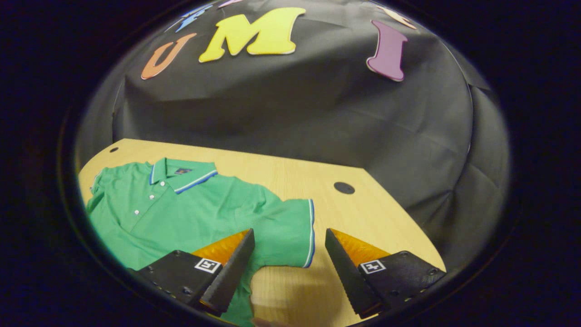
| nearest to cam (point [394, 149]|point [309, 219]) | point [309, 219] |
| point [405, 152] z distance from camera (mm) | 371 |
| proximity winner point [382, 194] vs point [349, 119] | point [382, 194] |
